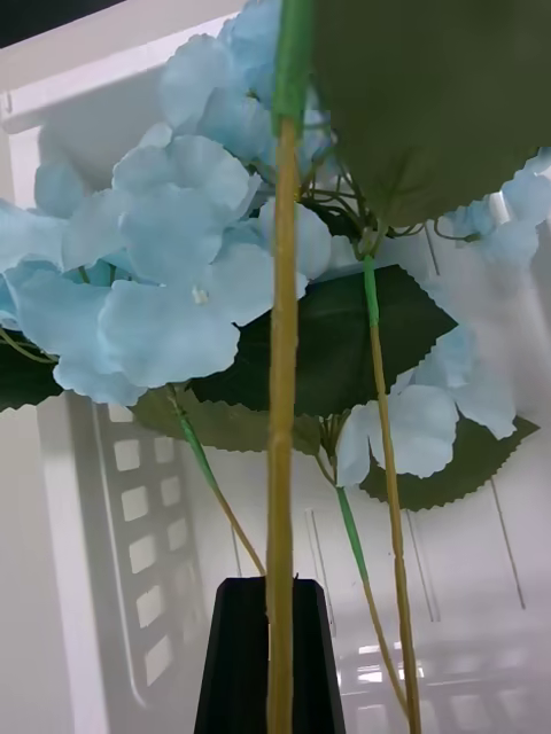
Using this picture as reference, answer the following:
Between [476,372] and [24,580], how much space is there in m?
0.323

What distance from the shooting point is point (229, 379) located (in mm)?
162

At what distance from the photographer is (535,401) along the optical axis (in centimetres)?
26.5

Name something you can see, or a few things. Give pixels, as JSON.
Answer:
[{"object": "thin yellowish stem", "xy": [281, 459]}]

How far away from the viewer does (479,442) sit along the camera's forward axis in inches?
10.08

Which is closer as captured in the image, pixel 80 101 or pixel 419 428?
pixel 419 428

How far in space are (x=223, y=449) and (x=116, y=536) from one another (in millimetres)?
81

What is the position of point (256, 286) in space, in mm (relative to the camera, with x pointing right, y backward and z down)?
(-5, -137, -25)

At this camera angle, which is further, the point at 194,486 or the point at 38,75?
the point at 38,75

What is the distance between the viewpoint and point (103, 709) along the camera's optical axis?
18.5cm

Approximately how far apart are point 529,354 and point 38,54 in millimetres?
445

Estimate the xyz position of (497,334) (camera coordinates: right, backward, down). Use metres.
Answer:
(0.137, -0.273, -0.020)

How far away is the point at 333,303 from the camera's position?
178mm

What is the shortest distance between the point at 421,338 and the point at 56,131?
8.29 inches

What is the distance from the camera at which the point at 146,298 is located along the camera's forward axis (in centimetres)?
13.2

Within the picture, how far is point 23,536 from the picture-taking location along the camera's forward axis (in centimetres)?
31.5

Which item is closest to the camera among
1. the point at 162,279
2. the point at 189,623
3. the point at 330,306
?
the point at 162,279

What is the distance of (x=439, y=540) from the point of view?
0.264 m
